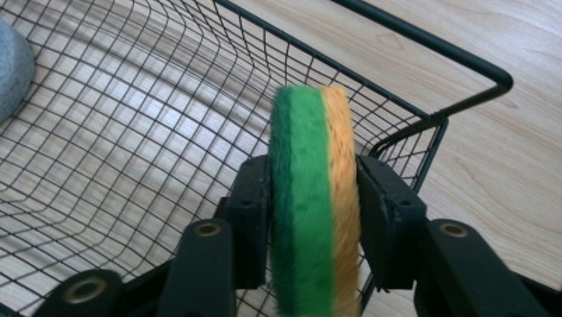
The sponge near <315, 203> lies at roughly 8.2 cm from the camera.
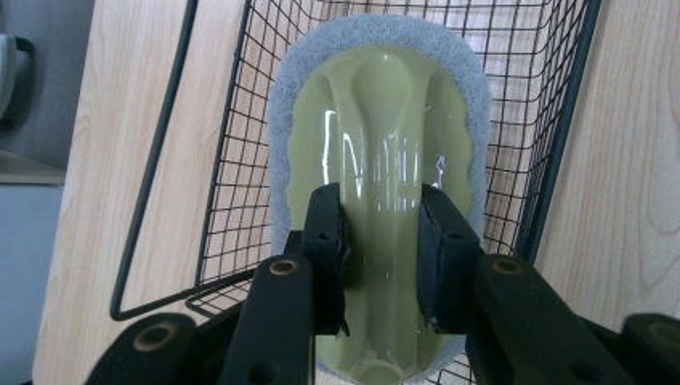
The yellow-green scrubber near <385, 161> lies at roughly 8.7 cm from the camera.
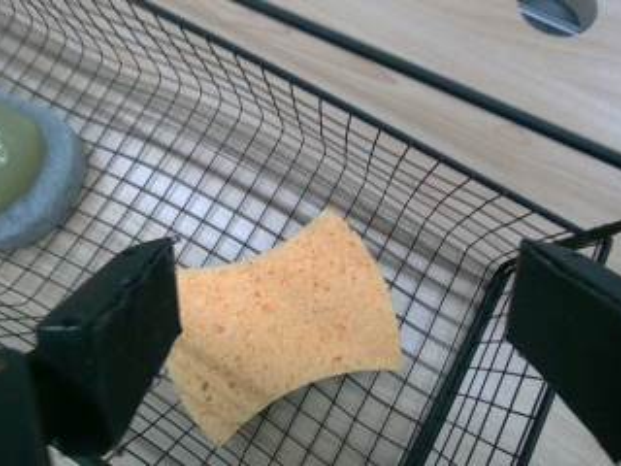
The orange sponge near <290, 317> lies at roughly 18.4 cm from the camera.
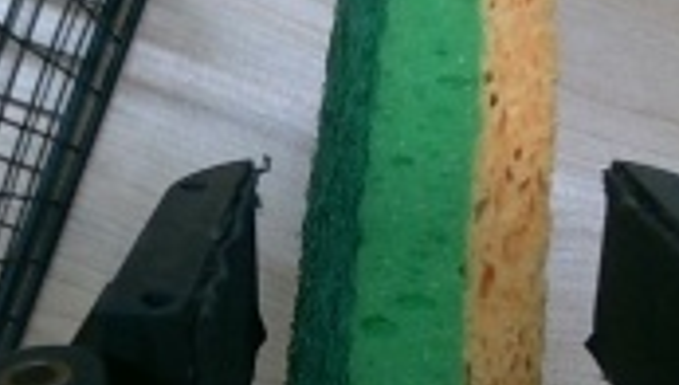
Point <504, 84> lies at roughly 8.7 cm from the camera.
